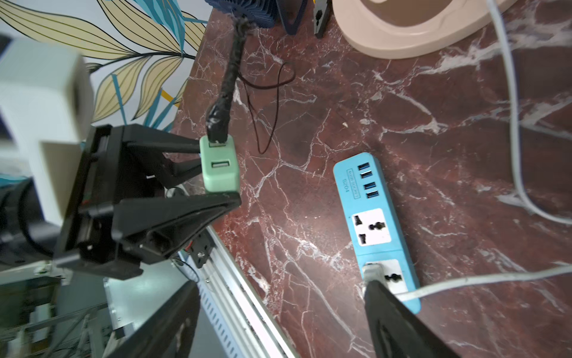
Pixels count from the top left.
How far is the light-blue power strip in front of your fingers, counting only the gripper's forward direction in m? 0.108 meters
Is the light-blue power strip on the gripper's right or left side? Right
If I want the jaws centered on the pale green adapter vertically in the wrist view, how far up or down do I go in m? Up 0.031 meters
